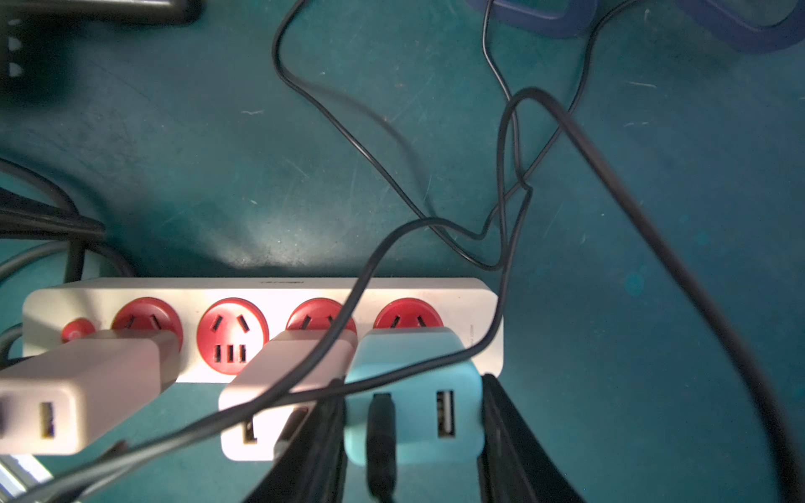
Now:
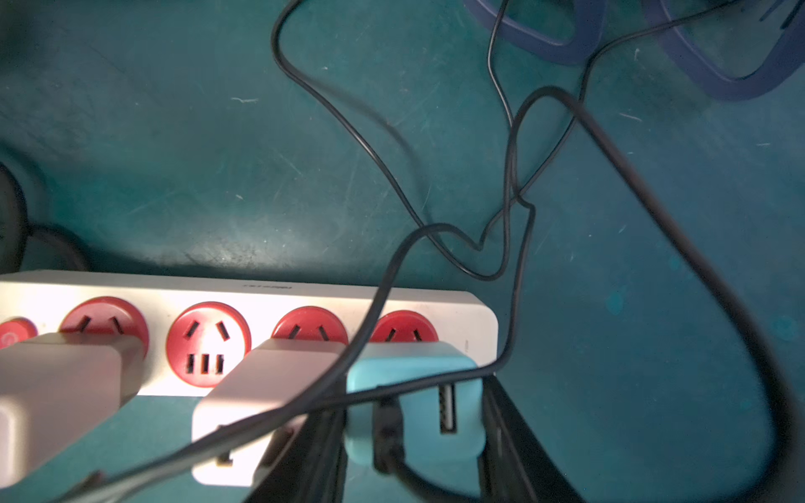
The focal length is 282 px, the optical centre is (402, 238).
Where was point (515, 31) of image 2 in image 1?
[508, 11]
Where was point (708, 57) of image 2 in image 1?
[733, 7]
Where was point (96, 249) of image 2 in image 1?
[140, 257]
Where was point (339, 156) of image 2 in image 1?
[341, 156]
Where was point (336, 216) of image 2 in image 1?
[342, 213]
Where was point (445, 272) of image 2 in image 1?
[450, 260]
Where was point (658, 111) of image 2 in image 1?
[675, 75]
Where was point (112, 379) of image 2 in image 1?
[152, 367]
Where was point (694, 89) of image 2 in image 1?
[717, 45]
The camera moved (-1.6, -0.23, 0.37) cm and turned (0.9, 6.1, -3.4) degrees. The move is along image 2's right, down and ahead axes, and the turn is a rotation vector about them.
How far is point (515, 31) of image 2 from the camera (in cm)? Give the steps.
In image 1: (508, 11)
Lens distortion: small, but non-square pixels can throw off triangulation
Depth by eye ≈ 17.0 cm
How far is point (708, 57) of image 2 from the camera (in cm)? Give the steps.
In image 1: (733, 7)
Lens distortion: small, but non-square pixels can throw off triangulation
Depth by eye ≈ 17.7 cm
